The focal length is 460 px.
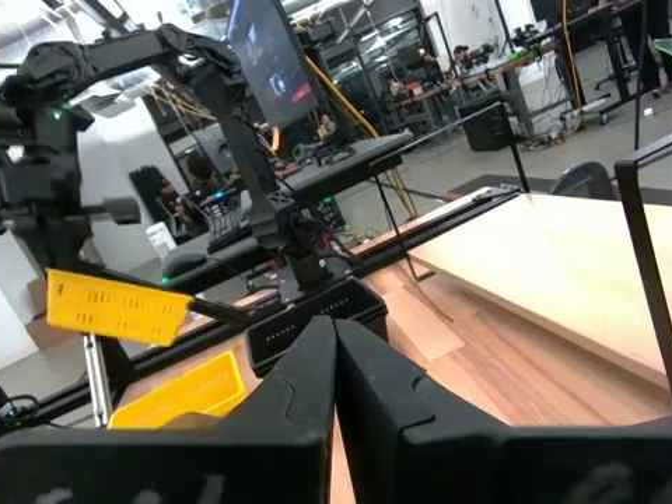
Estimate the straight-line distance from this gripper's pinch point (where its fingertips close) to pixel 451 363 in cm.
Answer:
36.7

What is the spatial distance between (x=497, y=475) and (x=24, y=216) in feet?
1.733

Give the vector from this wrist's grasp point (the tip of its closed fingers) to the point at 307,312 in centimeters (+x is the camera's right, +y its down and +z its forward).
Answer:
(-4.0, 6.2, 49.6)

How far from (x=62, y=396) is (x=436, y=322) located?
0.680 m

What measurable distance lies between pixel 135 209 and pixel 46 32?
13.885ft

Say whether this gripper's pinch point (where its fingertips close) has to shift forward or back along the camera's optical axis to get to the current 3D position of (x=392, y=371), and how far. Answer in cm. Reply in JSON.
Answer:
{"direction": "back", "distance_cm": 3.3}

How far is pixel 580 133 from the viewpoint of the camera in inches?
143.46

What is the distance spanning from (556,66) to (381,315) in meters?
3.864

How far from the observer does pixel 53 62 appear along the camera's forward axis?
1.555 feet

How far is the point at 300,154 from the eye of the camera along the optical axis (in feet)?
4.845

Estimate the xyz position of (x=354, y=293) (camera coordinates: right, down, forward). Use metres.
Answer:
(0.023, 0.054, 0.596)

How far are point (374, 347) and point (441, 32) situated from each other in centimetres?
451.7

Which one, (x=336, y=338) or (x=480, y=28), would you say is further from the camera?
(x=480, y=28)

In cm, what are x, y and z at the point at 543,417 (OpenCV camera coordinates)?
(15.1, 12.2, 34.5)

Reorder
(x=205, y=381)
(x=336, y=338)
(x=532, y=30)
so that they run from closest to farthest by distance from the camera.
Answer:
(x=336, y=338) → (x=205, y=381) → (x=532, y=30)

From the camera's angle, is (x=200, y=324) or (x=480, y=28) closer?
(x=200, y=324)

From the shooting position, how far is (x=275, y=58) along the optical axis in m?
1.177

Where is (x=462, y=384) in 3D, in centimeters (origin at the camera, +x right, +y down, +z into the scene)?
(11.1, 11.8, 41.3)

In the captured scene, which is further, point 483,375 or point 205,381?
point 205,381

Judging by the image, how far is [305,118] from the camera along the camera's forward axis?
131.5 centimetres

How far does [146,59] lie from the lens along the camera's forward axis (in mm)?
585

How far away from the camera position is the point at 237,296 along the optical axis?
40.48 inches

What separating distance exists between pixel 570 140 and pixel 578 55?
2.358 feet

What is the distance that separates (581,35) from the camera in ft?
11.953

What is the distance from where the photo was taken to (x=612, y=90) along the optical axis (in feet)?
12.290

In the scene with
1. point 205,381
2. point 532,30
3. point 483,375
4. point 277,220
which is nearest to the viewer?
point 483,375

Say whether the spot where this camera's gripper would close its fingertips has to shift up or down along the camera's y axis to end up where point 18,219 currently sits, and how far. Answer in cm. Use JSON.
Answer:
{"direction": "up", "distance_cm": 5.4}
